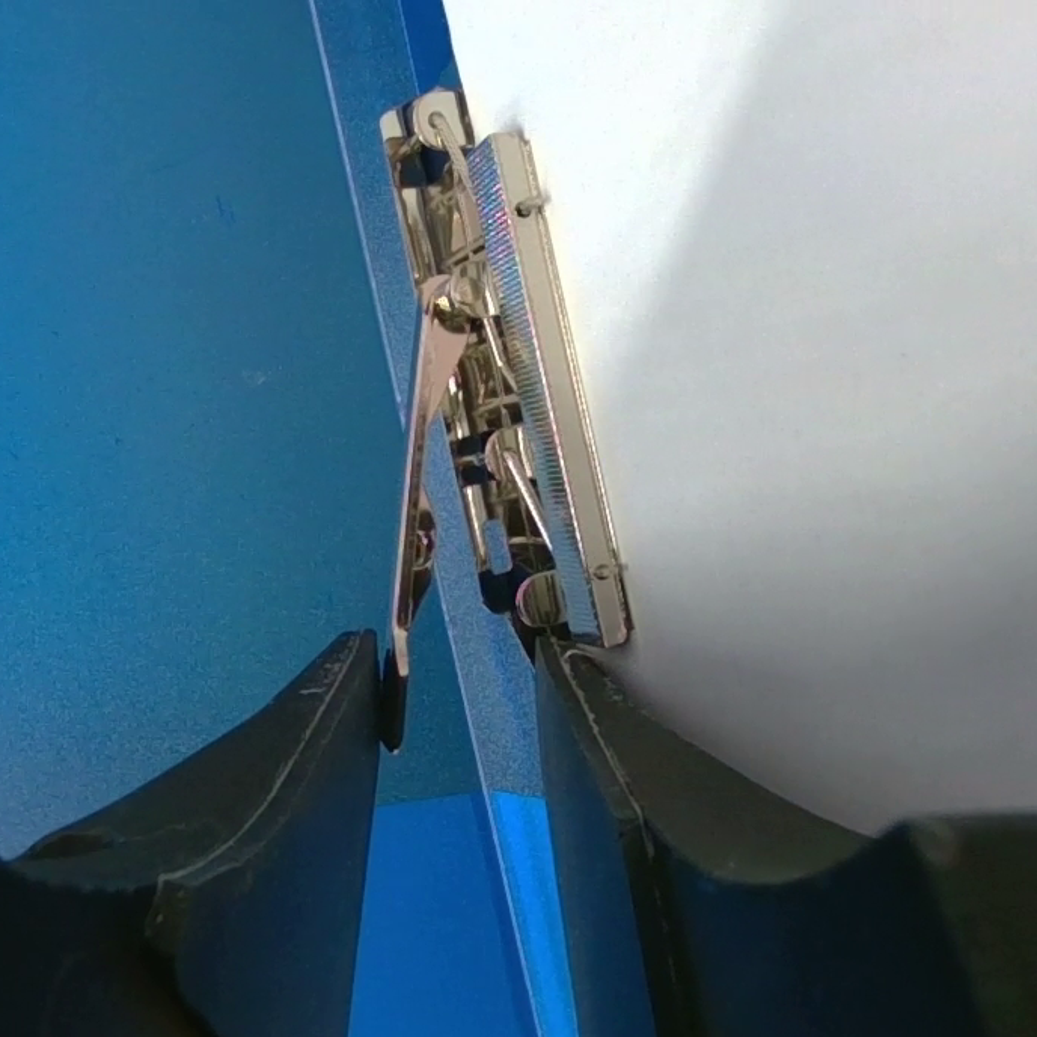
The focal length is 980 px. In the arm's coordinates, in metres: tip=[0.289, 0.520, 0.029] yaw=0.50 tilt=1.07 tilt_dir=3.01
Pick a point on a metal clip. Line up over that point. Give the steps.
Metal clip: at (501, 385)
Going straight down, the gripper lands at: (483, 647)
Error right in the image ≈ 0.004 m
Error up in the image ≈ 0.041 m
Image right, in the arm's axes = (cos(yaw), sin(yaw)) = (cos(0.50), sin(0.50)) = (0.878, 0.479)
Image up, in the arm's axes = (-sin(yaw), cos(yaw)) = (-0.479, 0.878)
Move = error right × image right + error up × image up = 0.004 × (0.878, 0.479) + 0.041 × (-0.479, 0.878) = (-0.016, 0.038) m
Goal = tip + move = (0.289, 0.520) + (-0.016, 0.038) = (0.273, 0.558) m
Distance to move = √((-0.016)² + 0.038²) = 0.041 m
Lined up already (within 0.02 m)? 0.041 ≥ 0.02, so no
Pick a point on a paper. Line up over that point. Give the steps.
Paper: at (994, 407)
Going straight down, the gripper lands at: (483, 647)
Error right in the image ≈ 0.070 m
Error up in the image ≈ 0.048 m
Image right, in the arm's axes = (cos(yaw), sin(yaw)) = (cos(0.50), sin(0.50)) = (0.878, 0.479)
Image up, in the arm's axes = (-sin(yaw), cos(yaw)) = (-0.479, 0.878)
Move = error right × image right + error up × image up = 0.070 × (0.878, 0.479) + 0.048 × (-0.479, 0.878) = (0.038, 0.076) m
Goal = tip + move = (0.289, 0.520) + (0.038, 0.076) = (0.327, 0.596) m
Distance to move = √(0.038² + 0.076²) = 0.085 m
Lined up already (within 0.02 m)? 0.085 ≥ 0.02, so no
